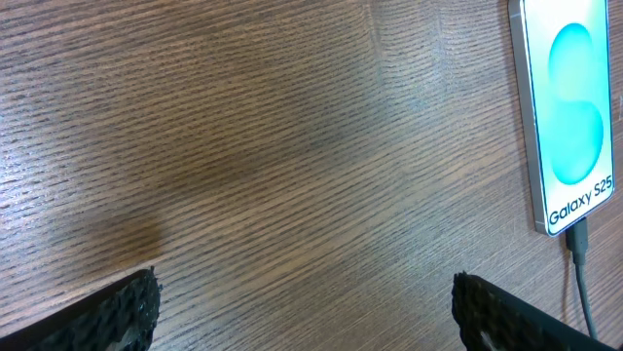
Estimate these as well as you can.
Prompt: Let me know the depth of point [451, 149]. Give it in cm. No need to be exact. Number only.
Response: 16

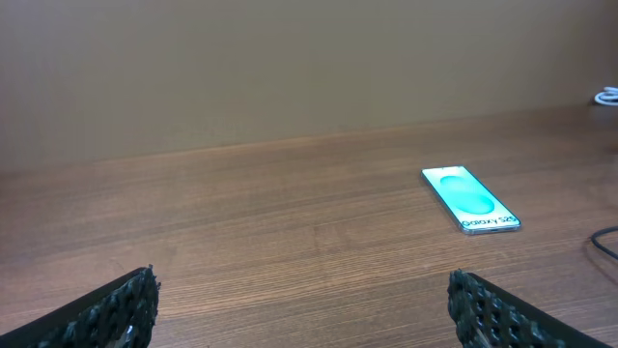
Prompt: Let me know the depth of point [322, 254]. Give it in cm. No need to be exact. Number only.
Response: 34

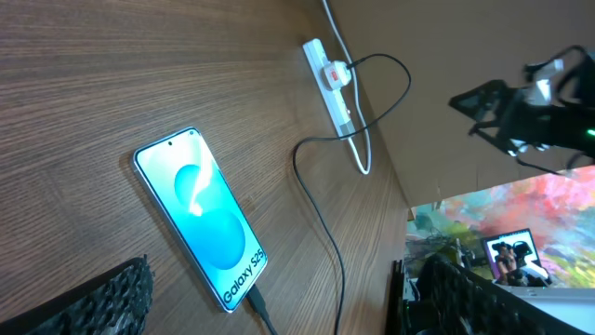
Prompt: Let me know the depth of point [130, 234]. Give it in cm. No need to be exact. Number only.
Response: 20

